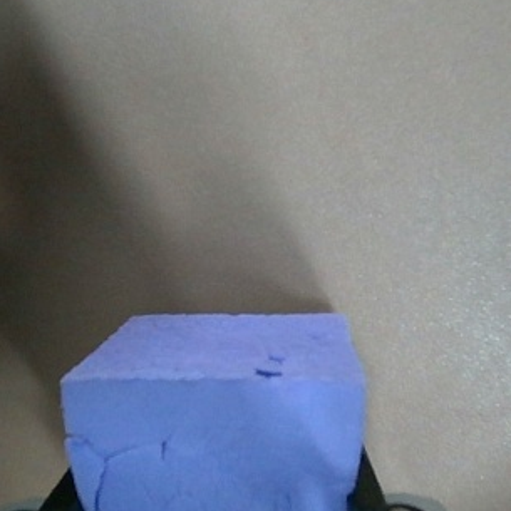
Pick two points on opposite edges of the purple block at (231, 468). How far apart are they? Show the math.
Actual span ≈ 5.3 cm
Opposite edges: (72, 468), (356, 468)
Apparent span = 356 − 72 = 284 px
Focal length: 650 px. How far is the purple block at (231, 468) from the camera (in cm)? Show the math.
Distance = focal length × actual span / apparent span = 650 × 5.3 / 284 = 12.1 cm
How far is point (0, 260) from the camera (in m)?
0.189
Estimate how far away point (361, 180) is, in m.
0.184
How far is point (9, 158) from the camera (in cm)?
18.7
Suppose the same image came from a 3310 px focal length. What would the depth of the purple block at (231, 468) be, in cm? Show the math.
Distance = focal length × actual span / apparent span = 3310 × 5.3 / 284 = 61.8 cm
